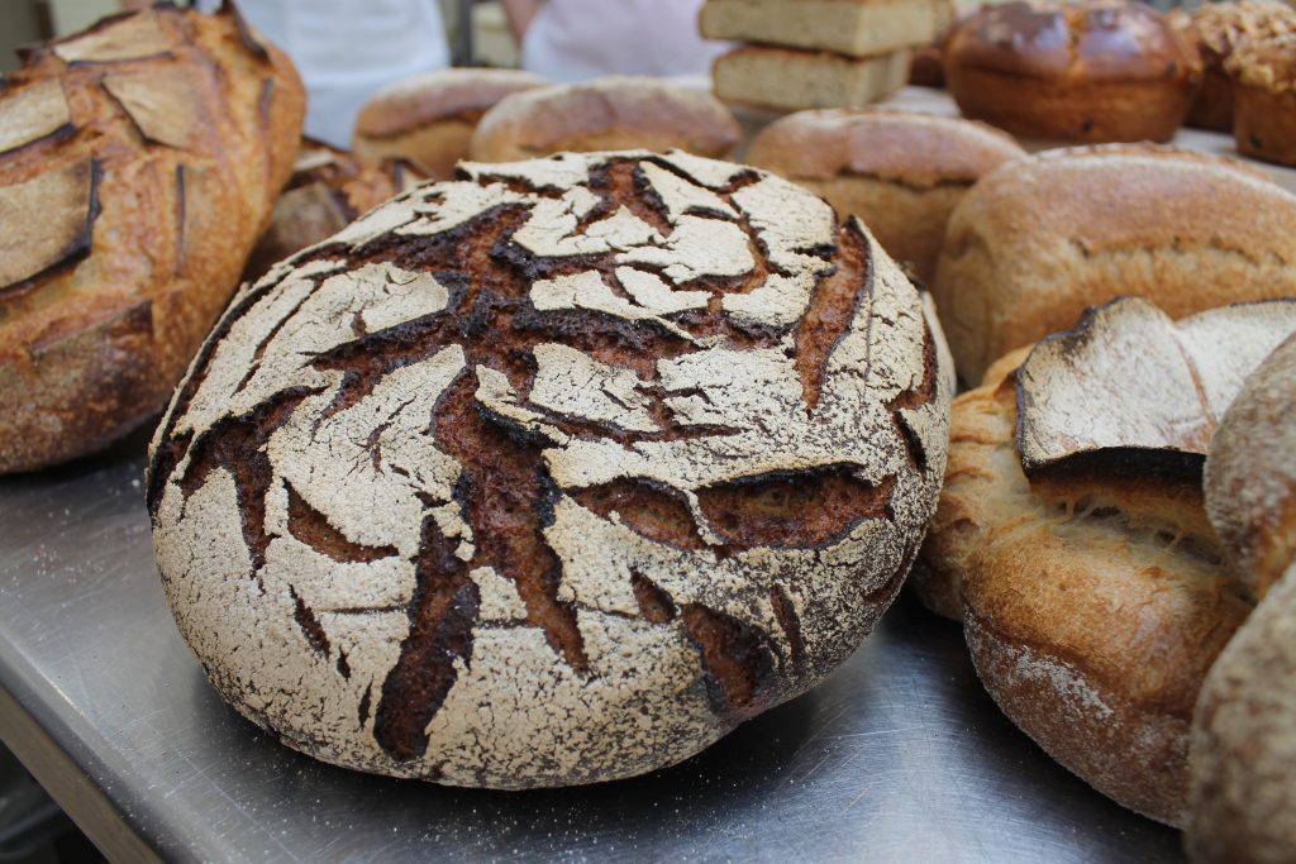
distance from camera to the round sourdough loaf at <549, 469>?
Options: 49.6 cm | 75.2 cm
49.6 cm
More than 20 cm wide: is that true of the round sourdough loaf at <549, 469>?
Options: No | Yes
Yes
